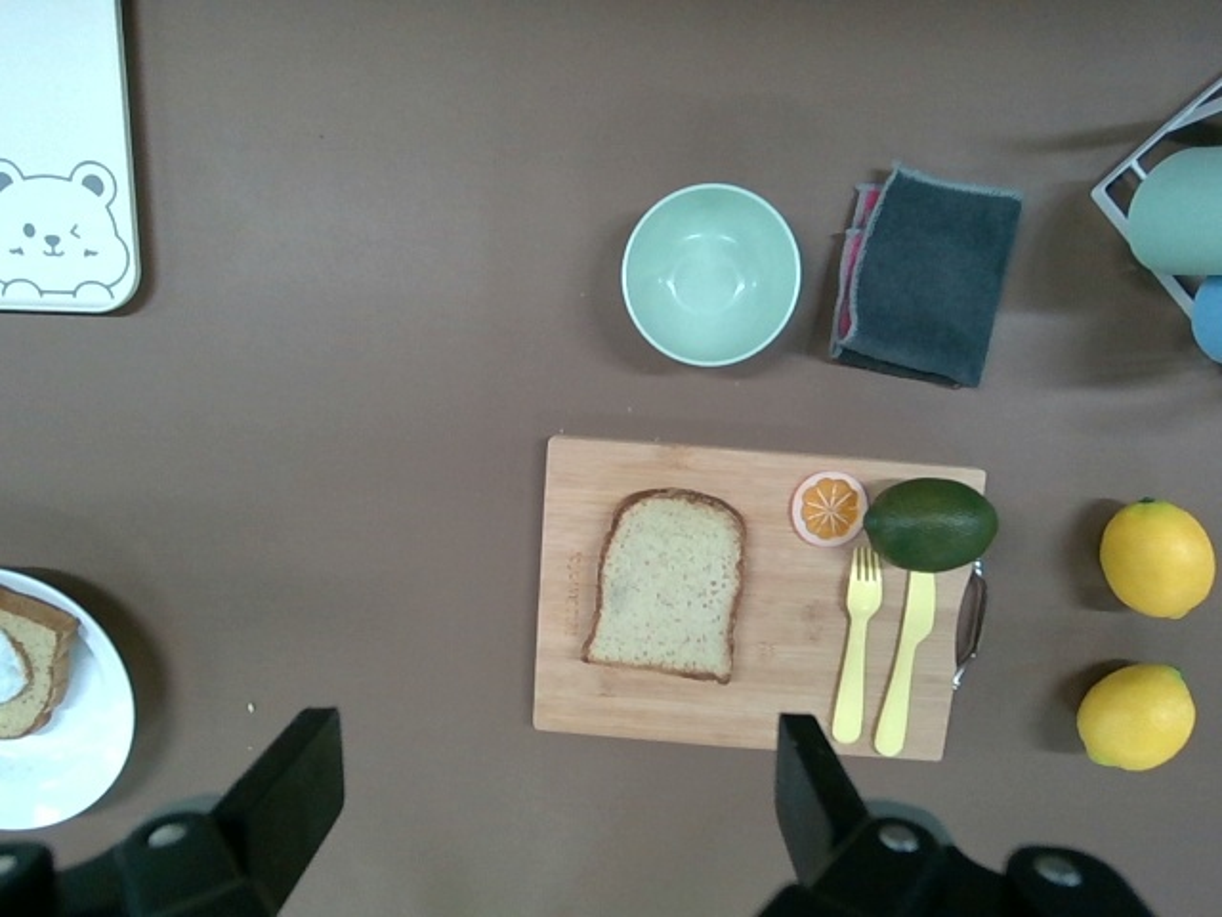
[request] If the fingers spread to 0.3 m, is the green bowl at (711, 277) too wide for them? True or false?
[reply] False.
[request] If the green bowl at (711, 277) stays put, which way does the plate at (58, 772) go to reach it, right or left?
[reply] right
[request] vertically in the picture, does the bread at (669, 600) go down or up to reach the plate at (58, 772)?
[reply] down
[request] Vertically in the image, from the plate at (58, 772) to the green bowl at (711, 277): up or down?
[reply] up
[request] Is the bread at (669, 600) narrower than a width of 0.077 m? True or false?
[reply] False.
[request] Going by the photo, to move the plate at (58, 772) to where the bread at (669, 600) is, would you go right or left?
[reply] right
